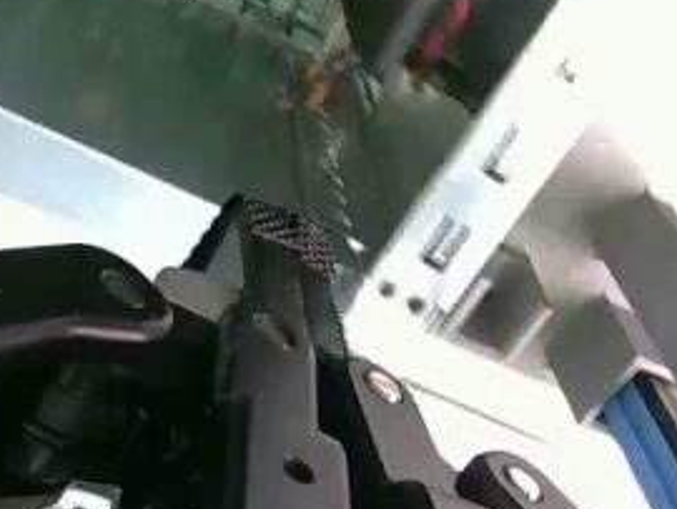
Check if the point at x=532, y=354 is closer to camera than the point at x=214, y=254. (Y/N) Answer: N
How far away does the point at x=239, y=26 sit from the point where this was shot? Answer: ~13.1 in
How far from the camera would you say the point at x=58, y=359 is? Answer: ~3.9 in
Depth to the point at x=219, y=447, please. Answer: ~3.7 in
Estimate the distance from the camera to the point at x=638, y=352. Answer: ~15.0 in
